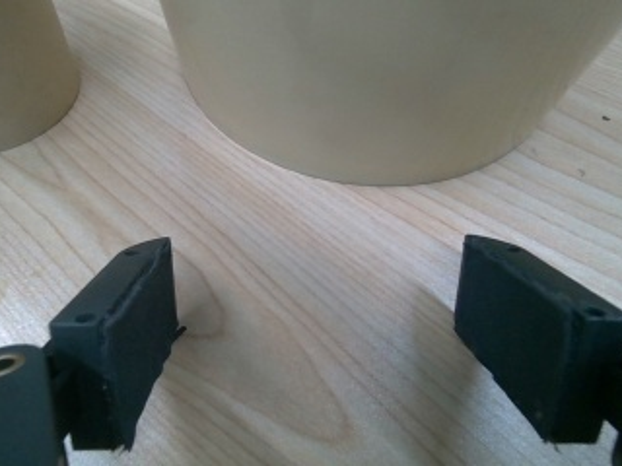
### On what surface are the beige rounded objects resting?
On a light wooden surface.

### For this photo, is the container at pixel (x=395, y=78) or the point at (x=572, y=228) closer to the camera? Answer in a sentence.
Out of the container at pixel (x=395, y=78) and the point at (x=572, y=228), closest to the camera is the container at pixel (x=395, y=78).

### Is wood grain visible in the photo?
Yes, it is visible.

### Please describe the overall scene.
Two smooth, beige, rounded objects stand on a pale wooden surface with visible grain, and both are cut off by the edges of the view. The dark jaws of a gripper extend into the view from the lower left and lower right, with an open space between them.

